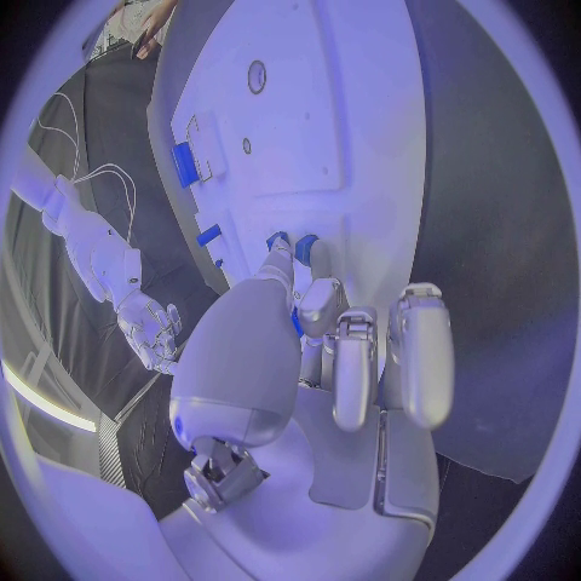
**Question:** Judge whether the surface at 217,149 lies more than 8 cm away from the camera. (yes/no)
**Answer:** Yes

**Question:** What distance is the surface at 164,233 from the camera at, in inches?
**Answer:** 33.7 in

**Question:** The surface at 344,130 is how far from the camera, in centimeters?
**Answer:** 7.8 cm

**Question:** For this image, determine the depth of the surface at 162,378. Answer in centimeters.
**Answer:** 91.5 cm

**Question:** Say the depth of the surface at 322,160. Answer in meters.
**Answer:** 0.091 m

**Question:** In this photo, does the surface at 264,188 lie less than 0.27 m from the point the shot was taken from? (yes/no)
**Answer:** Yes

